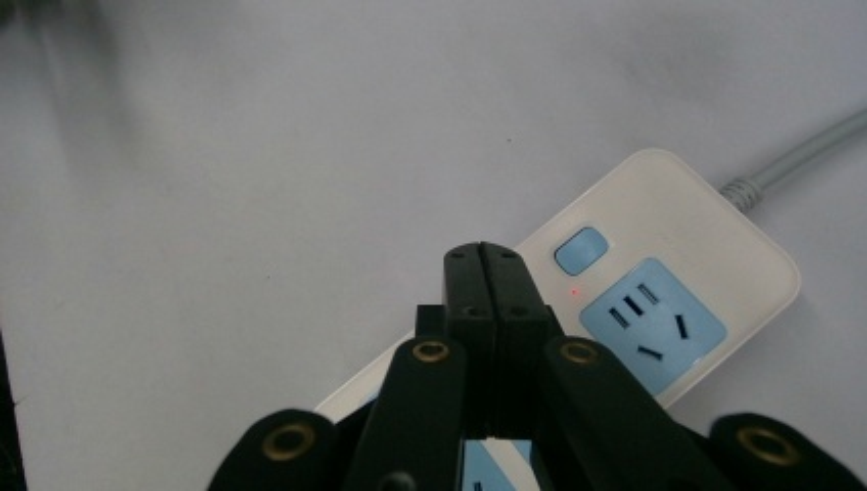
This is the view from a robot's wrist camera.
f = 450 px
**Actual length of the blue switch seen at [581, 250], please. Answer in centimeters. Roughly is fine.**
2

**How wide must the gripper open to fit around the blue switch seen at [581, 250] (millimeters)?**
12

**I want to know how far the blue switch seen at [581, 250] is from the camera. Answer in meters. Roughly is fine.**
0.16

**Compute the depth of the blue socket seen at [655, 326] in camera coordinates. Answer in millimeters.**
144

